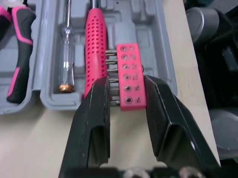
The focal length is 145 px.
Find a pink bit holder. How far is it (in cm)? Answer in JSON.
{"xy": [128, 70], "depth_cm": 9.5}
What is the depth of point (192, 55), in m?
0.175
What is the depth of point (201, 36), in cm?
23.7
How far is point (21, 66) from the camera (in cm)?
12.9
